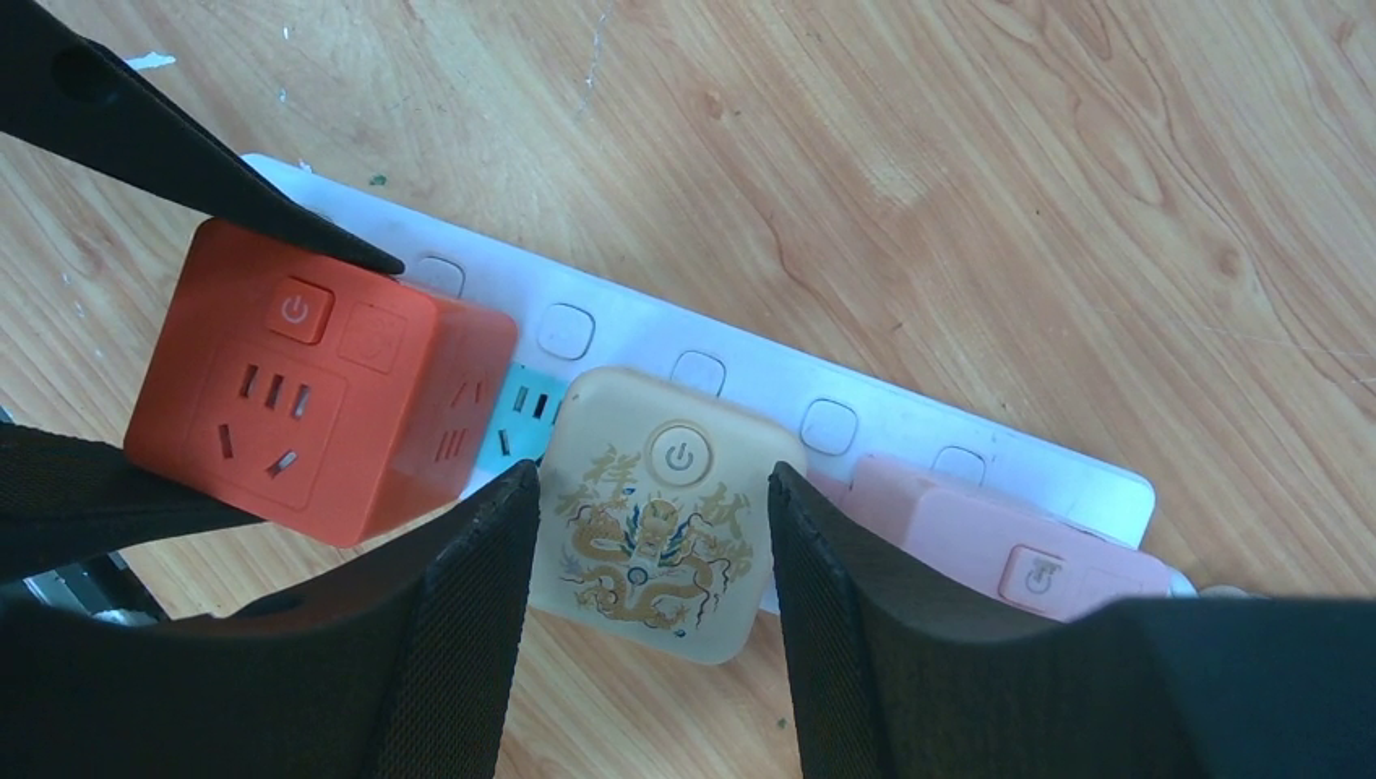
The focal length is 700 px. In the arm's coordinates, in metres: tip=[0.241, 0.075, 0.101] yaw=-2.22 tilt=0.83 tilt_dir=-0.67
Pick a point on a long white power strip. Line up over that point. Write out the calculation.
Long white power strip: pixel (594, 325)
Where the gripper would land: (654, 475)
Error right in the picture ≈ -0.019 m
Error up in the picture ≈ 0.036 m
Picture right, in the arm's axes = (cos(yaw), sin(yaw)) = (cos(-2.22), sin(-2.22)) = (-0.605, -0.797)
Picture up, in the arm's axes = (-sin(yaw), cos(yaw)) = (0.797, -0.605)
Move = error right · picture right + error up · picture up = -0.019 · (-0.605, -0.797) + 0.036 · (0.797, -0.605) = (0.040, -0.007) m
Target = tip + move = (0.241, 0.075) + (0.040, -0.007) = (0.281, 0.068) m
Distance to move = √(0.040² + (-0.007)²) = 0.041 m
Lined up before moving (within 0.02 m)? 0.041 ≥ 0.02, so no
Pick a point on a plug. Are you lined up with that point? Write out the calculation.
Plug: pixel (317, 396)
Where the gripper would land: (654, 475)
Error right in the picture ≈ -0.072 m
Error up in the picture ≈ 0.017 m
Picture right, in the arm's axes = (cos(yaw), sin(yaw)) = (cos(-2.22), sin(-2.22)) = (-0.605, -0.797)
Picture up, in the arm's axes = (-sin(yaw), cos(yaw)) = (0.797, -0.605)
Move = error right · picture right + error up · picture up = -0.072 · (-0.605, -0.797) + 0.017 · (0.797, -0.605) = (0.057, 0.047) m
Target = tip + move = (0.241, 0.075) + (0.057, 0.047) = (0.298, 0.122) m
Distance to move = √(0.057² + 0.047²) = 0.074 m
Lined up (within 0.02 m)? 0.074 ≥ 0.02, so no
